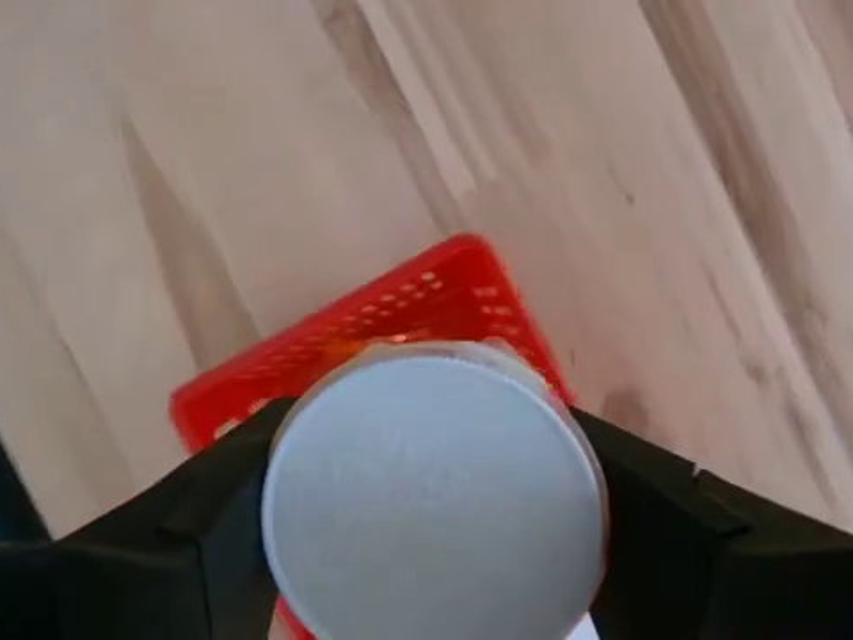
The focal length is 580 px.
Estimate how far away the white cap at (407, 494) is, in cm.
7.5
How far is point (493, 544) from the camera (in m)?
0.074
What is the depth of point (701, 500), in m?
0.066
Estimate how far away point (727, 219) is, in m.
0.207
